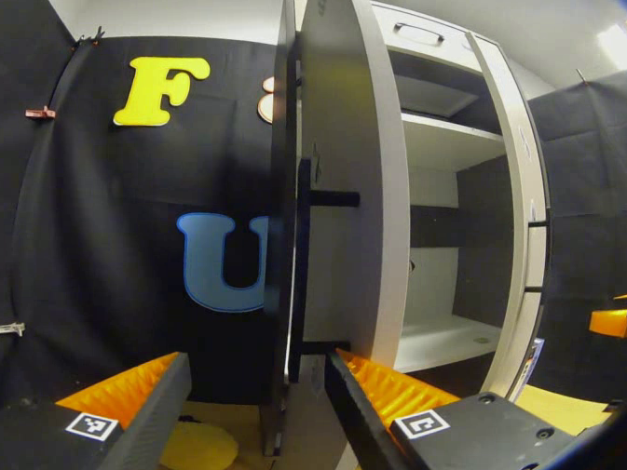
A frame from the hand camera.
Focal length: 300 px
Measured from the camera, the spot at x=252, y=369 is 82.2 cm away.
Relative to the camera, the spot at x=219, y=440 sits at a depth of 47.9 cm.
From where the picture was taken, the spot at x=94, y=306 is about 65.3 cm away.
